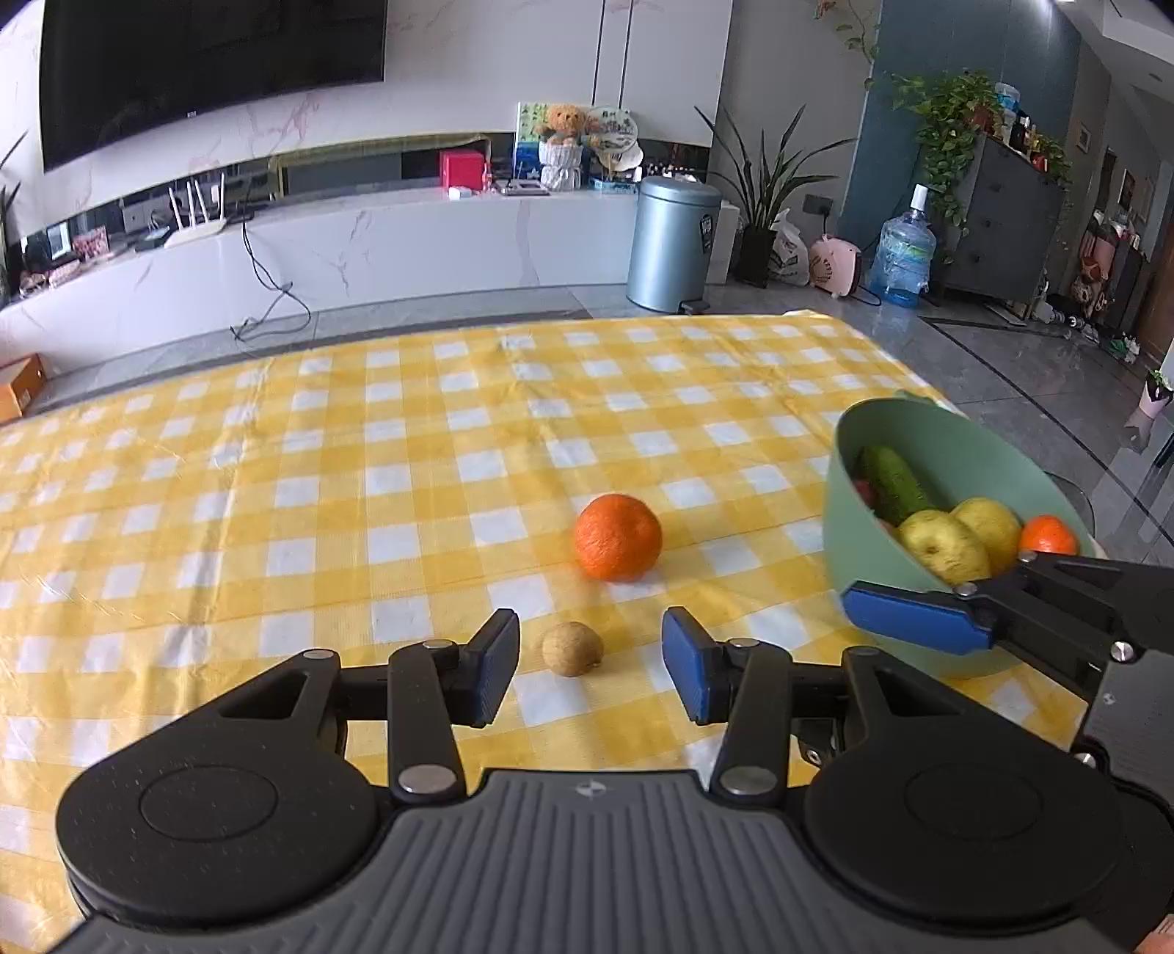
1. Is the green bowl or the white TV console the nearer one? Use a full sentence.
The nearer to the camera, of the green bowl and the white TV console, is the green bowl.
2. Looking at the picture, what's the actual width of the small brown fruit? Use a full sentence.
A grasp on the small brown fruit requires a jaw opening of about 2.8cm.
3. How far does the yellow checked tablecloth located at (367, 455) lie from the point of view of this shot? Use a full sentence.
The yellow checked tablecloth lies at roughly 35.8cm from the camera.
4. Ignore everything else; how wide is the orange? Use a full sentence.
The orange is approximately 4.8cm in width.
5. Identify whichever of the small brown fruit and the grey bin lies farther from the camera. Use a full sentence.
From the camera's viewpoint, the farther of the small brown fruit and the grey bin is the grey bin.
